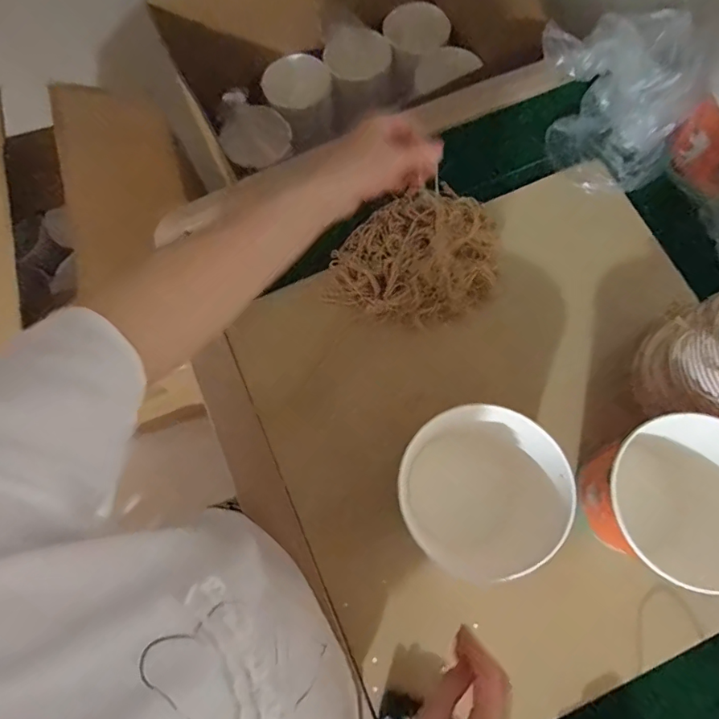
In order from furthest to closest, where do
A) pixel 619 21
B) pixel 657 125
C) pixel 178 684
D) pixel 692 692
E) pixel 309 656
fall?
pixel 619 21 > pixel 657 125 > pixel 692 692 > pixel 309 656 > pixel 178 684

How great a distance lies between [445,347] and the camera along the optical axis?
63.5 centimetres

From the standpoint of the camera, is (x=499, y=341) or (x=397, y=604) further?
(x=499, y=341)

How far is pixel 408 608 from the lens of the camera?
21.90 inches

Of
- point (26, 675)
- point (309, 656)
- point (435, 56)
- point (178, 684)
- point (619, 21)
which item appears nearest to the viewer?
point (26, 675)

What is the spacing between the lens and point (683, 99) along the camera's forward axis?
2.025 feet

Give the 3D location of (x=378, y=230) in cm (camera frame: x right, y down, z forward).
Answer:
(2.5, -17.3, 64.3)

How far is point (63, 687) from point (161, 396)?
97.2cm

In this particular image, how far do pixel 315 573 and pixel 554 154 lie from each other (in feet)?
2.186

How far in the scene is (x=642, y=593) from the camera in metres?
0.553

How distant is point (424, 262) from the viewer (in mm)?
610

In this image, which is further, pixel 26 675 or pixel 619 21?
pixel 619 21

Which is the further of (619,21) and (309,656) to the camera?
(619,21)

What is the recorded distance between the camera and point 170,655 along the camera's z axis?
0.224 meters

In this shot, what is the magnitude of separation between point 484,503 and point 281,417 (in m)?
0.274

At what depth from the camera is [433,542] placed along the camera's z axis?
529 millimetres

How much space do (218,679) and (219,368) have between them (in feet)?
1.376

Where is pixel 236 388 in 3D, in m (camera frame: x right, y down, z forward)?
(-0.158, 0.038, 0.617)

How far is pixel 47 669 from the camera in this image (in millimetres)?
180

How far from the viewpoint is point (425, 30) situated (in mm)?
1171

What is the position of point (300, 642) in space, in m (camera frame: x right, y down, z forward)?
(-0.043, 0.206, 0.349)

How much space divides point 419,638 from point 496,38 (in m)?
1.284

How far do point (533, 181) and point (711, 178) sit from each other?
224 mm
